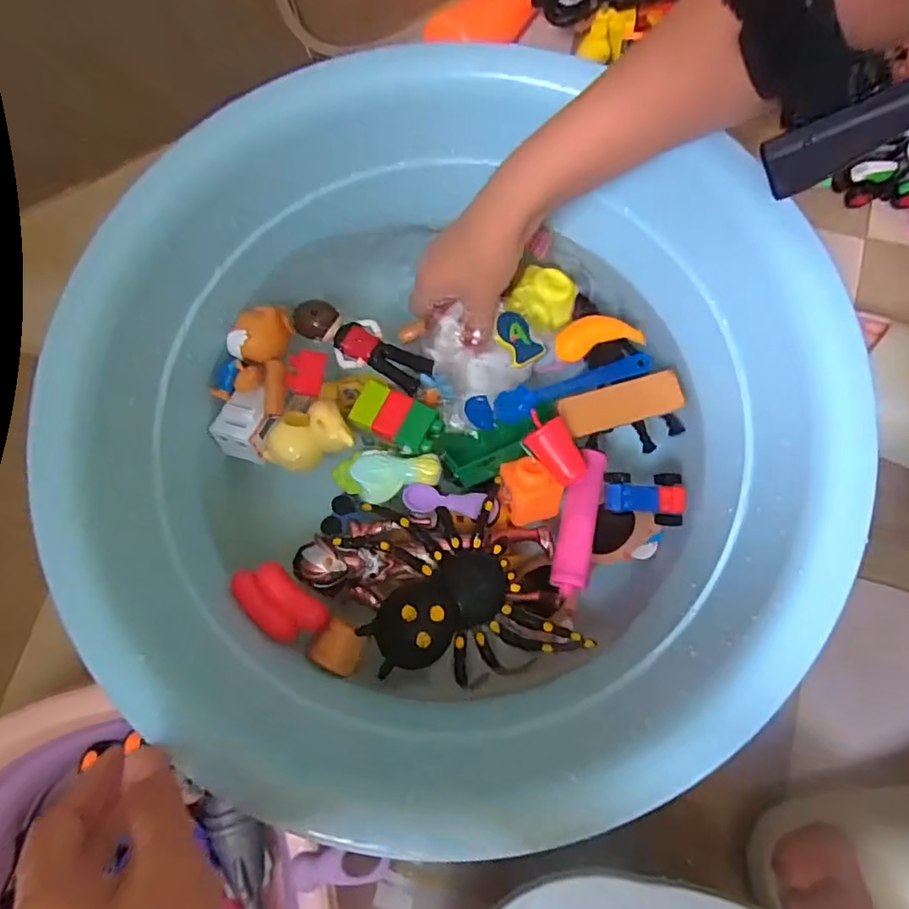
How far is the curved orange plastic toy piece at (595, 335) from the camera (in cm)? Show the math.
Edges: (555, 353), (639, 330)
True span ≈ 6.4 cm
Span in the image = sqrt((639 - 555)^2 + (353 - 330)^2) = 87 px
Focal length ≈ 550 px
Depth = focal length * true span / span in the image = 550 * 6.4 / 87 = 40.5 cm
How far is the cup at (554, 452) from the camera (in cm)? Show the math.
Edges: (531, 414), (586, 469)
True span ≈ 5.4 cm
Span in the image = sqrt((586 - 531)^2 + (469 - 414)^2) = 78 px
Depth = focal length * true span / span in the image = 550 * 5.4 / 78 = 38.1 cm
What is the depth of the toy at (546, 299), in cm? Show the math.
Edges: (518, 280), (572, 318)
True span ≈ 5.0 cm
Span in the image = sqrt((572 - 518)^2 + (318 - 280)^2) = 66 px
Depth = focal length * true span / span in the image = 550 * 5.0 / 66 = 41.7 cm
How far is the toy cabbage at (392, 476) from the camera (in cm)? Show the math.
Edges: (332, 474), (439, 482)
True span ≈ 7.8 cm
Span in the image = sqrt((439 - 332)^2 + (482 - 474)^2) = 107 px
Depth = focal length * true span / span in the image = 550 * 7.8 / 107 = 40.1 cm
